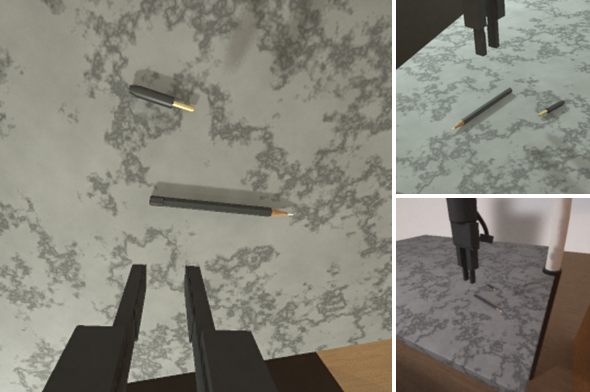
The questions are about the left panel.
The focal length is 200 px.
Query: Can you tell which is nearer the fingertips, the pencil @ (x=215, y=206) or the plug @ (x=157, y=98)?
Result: pencil
